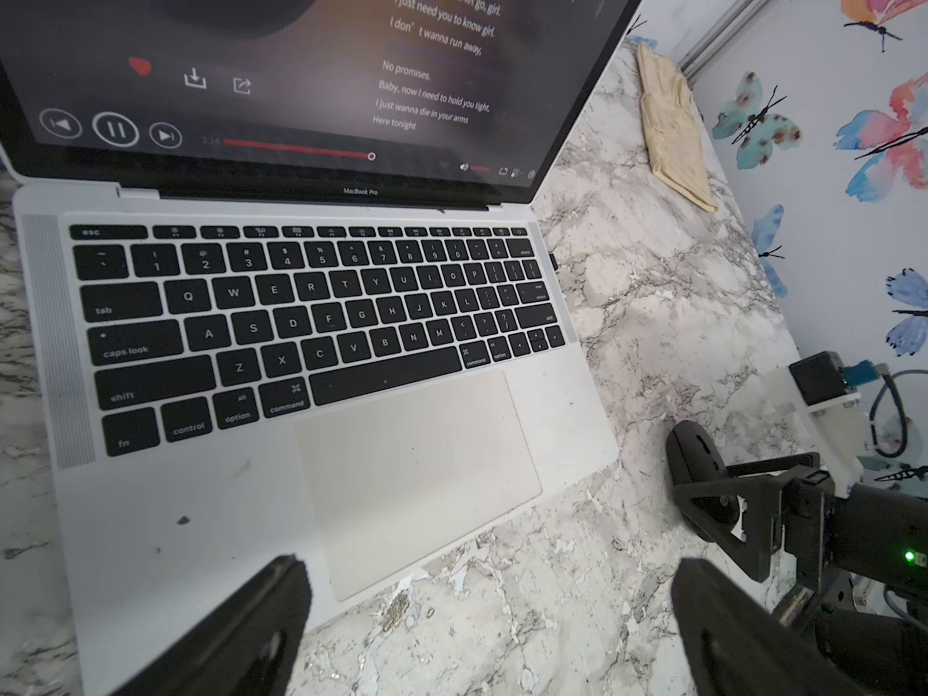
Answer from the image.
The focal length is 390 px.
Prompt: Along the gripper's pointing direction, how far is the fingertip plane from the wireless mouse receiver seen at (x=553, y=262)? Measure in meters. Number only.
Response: 0.286

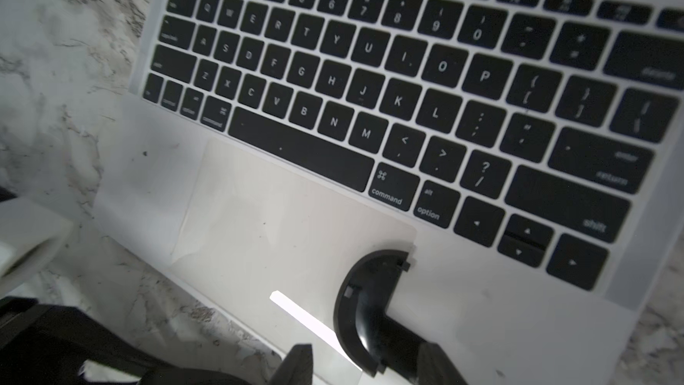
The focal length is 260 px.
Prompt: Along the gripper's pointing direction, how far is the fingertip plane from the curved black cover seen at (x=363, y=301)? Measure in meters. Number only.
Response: 0.032

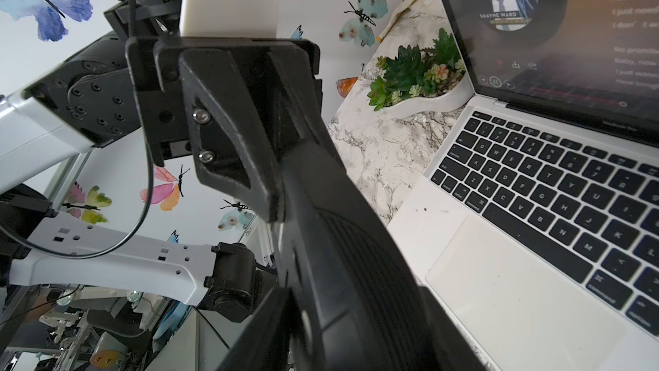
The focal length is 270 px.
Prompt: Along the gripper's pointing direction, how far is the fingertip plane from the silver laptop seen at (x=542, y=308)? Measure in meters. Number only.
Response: 0.083

